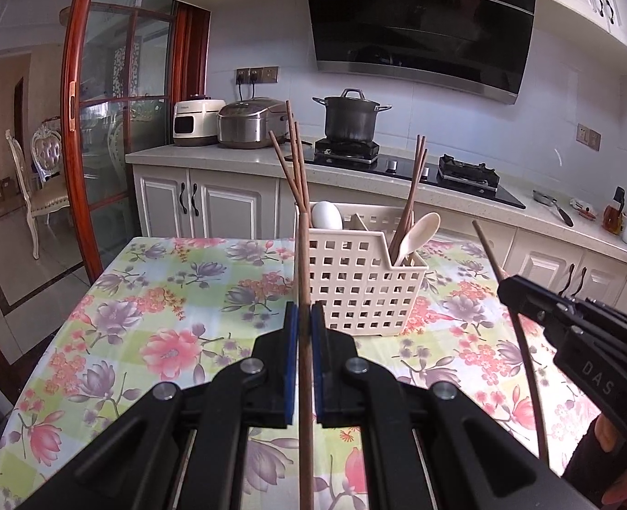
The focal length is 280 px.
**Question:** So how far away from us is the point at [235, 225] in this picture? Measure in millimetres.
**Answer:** Approximately 998 millimetres

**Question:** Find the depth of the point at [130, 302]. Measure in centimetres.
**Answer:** Approximately 35.3 centimetres

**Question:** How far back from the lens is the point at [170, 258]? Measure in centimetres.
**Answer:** Approximately 47.5 centimetres

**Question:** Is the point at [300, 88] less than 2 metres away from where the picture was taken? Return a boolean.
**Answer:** True

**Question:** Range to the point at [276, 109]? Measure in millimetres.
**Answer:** Approximately 1078 millimetres

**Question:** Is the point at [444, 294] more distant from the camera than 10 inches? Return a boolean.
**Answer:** True

